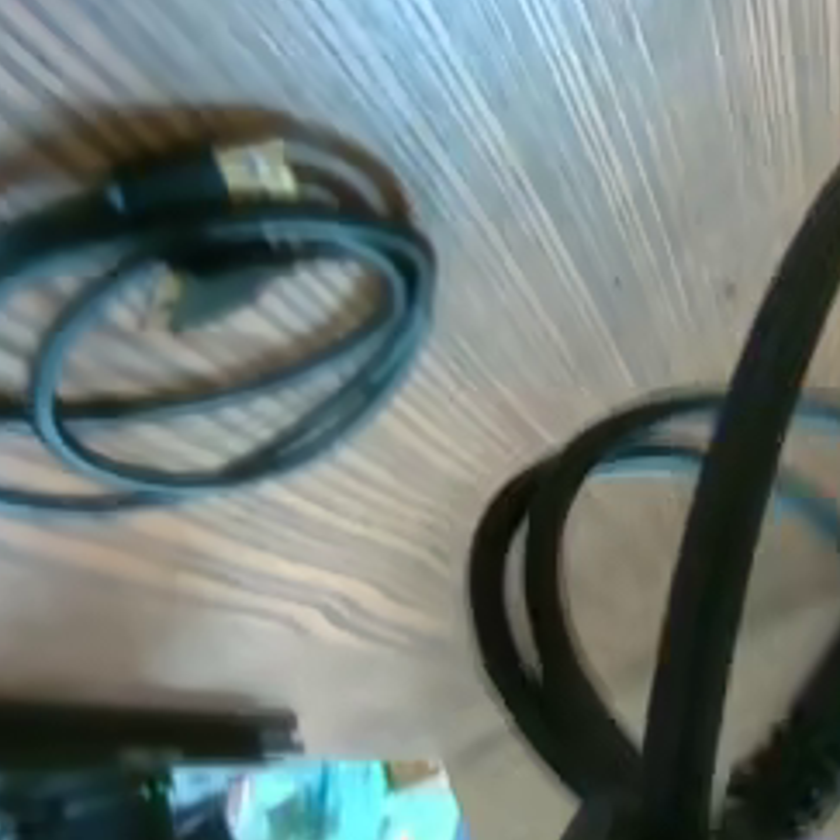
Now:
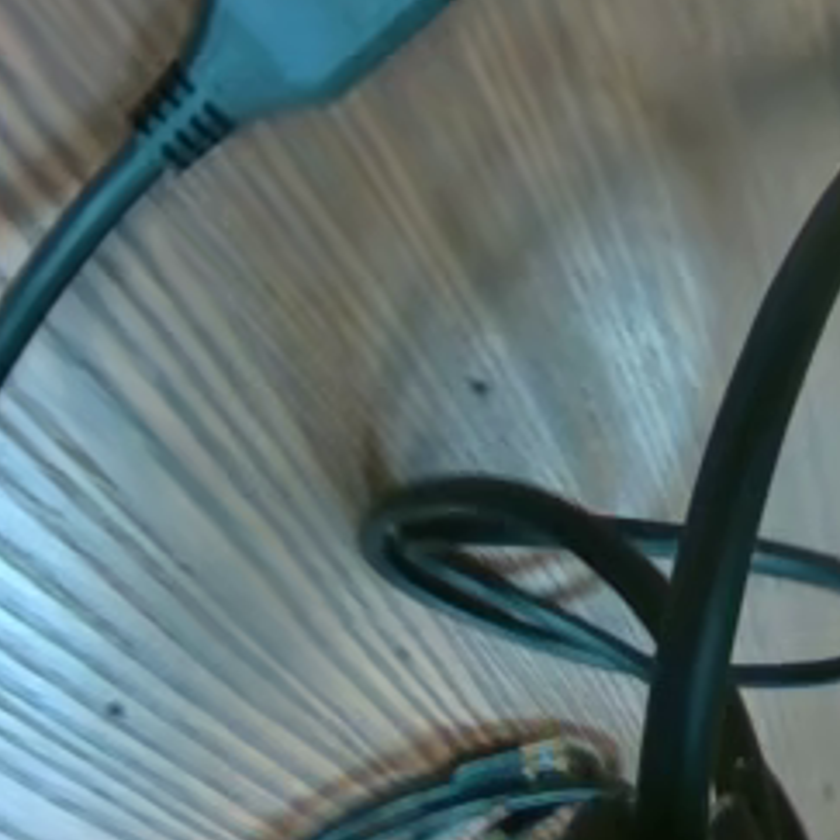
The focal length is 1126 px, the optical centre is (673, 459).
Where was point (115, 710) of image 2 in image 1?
out of view
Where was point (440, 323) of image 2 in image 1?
out of view
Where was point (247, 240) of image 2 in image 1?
out of view
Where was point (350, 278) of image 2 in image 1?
out of view
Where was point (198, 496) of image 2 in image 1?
out of view
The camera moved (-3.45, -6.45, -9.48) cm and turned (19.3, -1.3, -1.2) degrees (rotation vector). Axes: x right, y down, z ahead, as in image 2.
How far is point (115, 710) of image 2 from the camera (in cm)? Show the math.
Same point in image 1: out of view, so can't triangulate
Depth by eye ≈ 23.1 cm
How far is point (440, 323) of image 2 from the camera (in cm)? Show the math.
Same point in image 1: out of view, so can't triangulate
Depth by eye ≈ 18.5 cm
